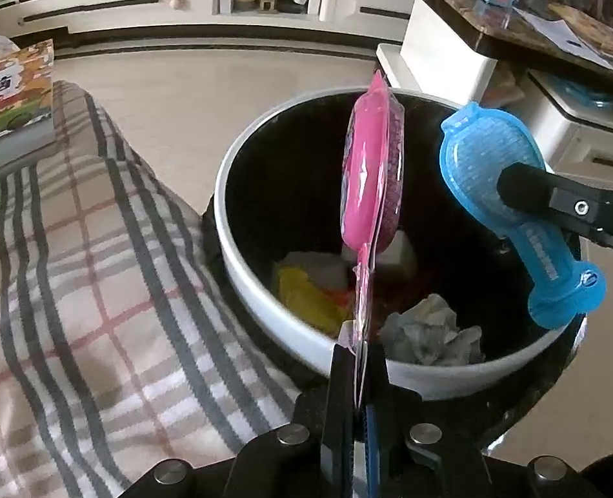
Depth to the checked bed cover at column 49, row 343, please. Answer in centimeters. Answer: 14.6 centimeters
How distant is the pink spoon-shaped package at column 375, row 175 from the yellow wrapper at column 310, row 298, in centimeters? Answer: 13.1 centimeters
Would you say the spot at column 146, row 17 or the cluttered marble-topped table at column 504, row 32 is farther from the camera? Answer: the spot at column 146, row 17
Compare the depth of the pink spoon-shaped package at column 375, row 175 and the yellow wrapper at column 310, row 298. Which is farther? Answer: the yellow wrapper
